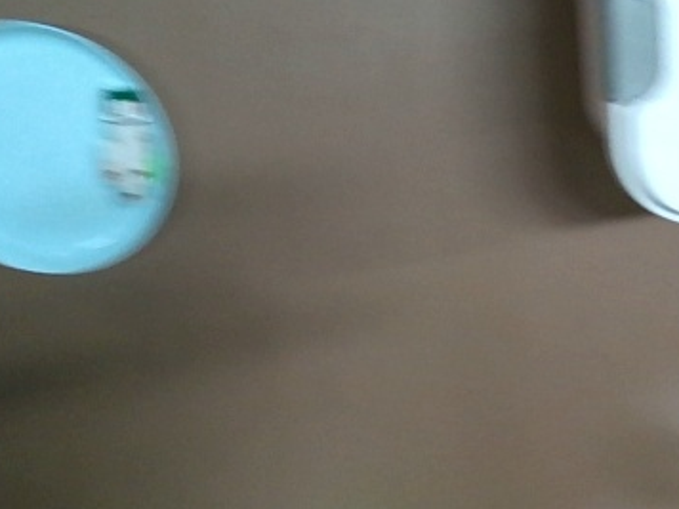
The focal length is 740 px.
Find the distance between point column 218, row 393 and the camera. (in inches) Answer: The camera is separated from point column 218, row 393 by 25.9 inches.
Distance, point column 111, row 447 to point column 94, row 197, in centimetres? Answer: Point column 111, row 447 and point column 94, row 197 sit about 22.7 centimetres from each other.
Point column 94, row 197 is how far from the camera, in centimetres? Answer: Relative to the camera, point column 94, row 197 sits at a depth of 59.7 centimetres.
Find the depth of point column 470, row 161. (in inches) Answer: The depth of point column 470, row 161 is 23.2 inches.
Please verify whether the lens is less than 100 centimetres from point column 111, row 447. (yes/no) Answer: yes
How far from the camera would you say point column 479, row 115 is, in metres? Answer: Measured from the camera, point column 479, row 115 is 0.579 metres away.
